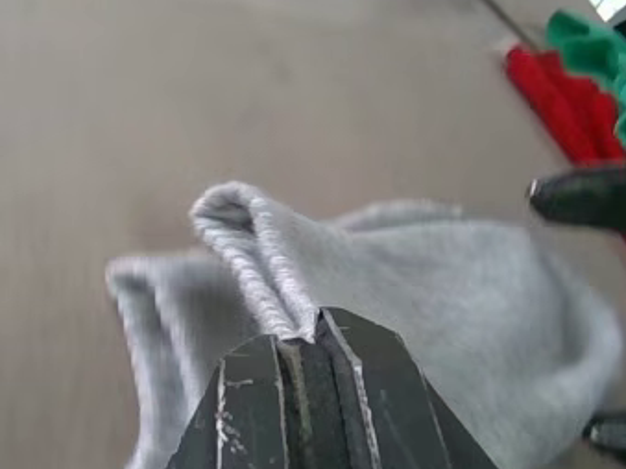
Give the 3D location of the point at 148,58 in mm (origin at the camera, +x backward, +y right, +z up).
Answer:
(-233, -52, 55)

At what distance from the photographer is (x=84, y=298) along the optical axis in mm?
157

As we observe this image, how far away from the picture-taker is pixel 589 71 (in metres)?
0.451

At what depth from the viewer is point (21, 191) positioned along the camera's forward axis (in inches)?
6.50

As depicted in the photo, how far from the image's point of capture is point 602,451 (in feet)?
0.579

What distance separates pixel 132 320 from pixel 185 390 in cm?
2.1

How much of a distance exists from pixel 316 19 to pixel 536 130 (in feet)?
0.462

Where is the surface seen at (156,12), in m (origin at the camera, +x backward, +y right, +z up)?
(-0.253, -0.054, 0.075)

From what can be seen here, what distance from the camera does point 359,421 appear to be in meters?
0.067

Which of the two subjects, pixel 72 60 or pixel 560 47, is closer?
pixel 72 60

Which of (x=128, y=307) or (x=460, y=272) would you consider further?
(x=460, y=272)

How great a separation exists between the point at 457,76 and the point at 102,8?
0.196 meters

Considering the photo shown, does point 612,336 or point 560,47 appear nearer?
point 612,336

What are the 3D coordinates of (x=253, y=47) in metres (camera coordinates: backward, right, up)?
(-0.275, -0.022, 0.068)

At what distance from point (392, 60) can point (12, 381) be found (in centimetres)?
25.0

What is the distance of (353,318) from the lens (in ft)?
0.284

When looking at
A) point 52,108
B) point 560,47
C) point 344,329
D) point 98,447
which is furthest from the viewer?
point 560,47

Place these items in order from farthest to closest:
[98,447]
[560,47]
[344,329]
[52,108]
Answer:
[560,47] → [52,108] → [98,447] → [344,329]

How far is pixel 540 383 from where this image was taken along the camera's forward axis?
0.676 feet

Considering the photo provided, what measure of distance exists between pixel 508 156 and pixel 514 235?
0.458 ft

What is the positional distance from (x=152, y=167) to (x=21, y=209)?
0.151 ft

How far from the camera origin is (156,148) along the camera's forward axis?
20.6 centimetres

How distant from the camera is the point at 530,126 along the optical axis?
39.5cm
